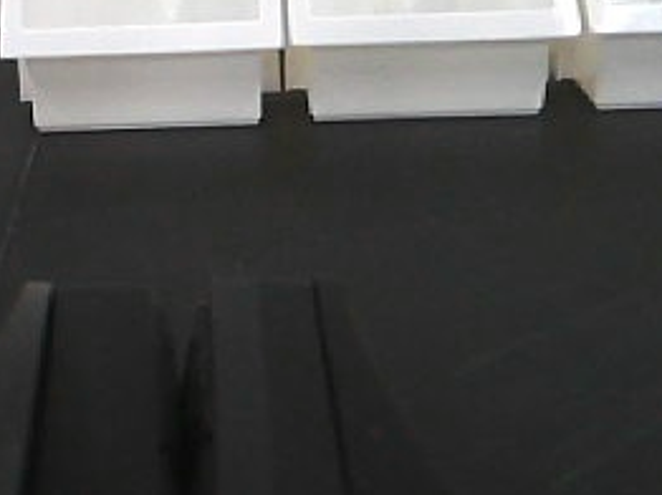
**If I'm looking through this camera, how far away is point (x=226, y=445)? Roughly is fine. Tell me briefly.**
Along the camera's viewing axis, point (x=226, y=445) is 9cm out.

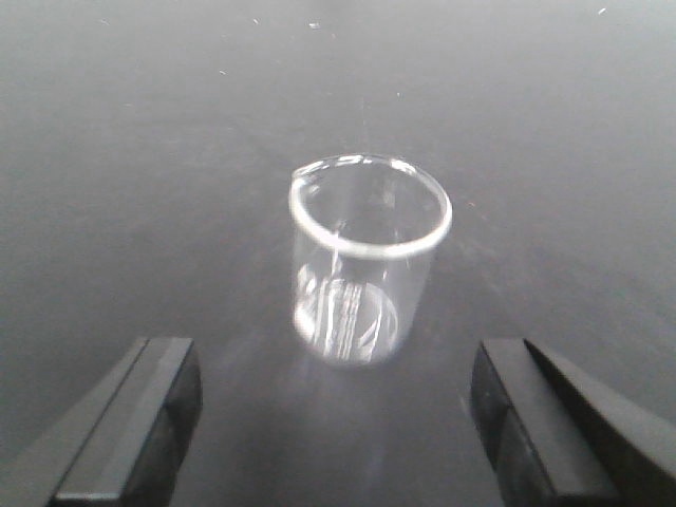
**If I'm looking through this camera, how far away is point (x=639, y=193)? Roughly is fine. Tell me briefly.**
Along the camera's viewing axis, point (x=639, y=193) is 28cm out.

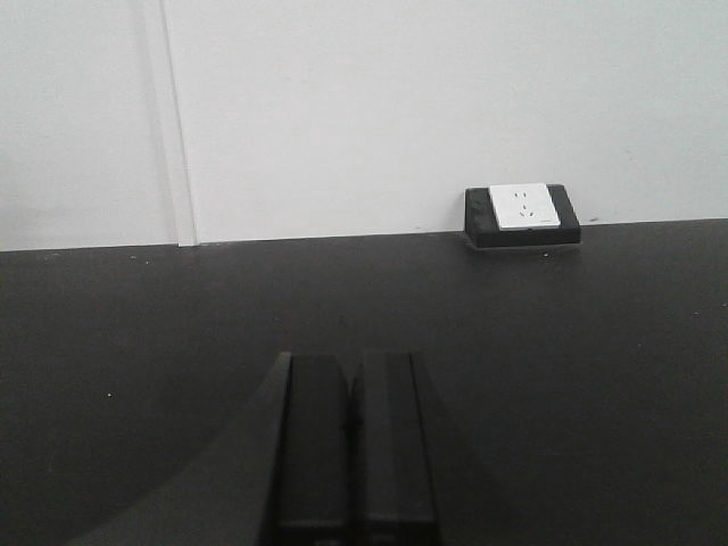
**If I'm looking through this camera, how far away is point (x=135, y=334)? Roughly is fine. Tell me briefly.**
Along the camera's viewing axis, point (x=135, y=334) is 57cm out.

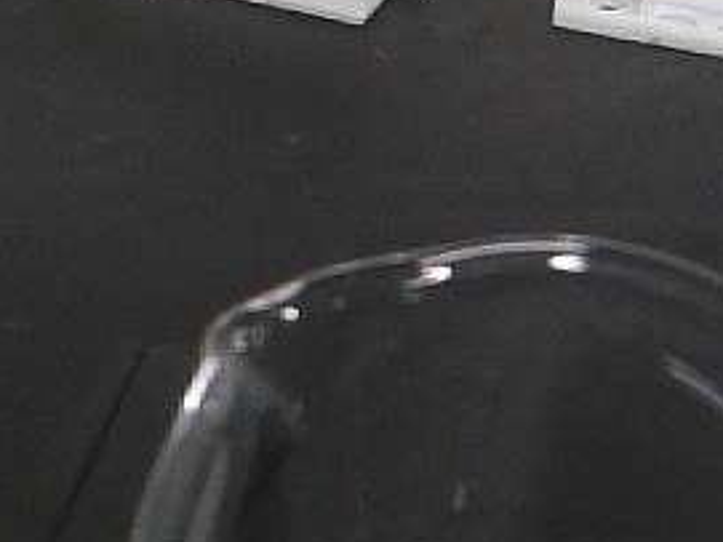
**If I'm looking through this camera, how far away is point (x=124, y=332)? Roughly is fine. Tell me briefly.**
Along the camera's viewing axis, point (x=124, y=332) is 42cm out.

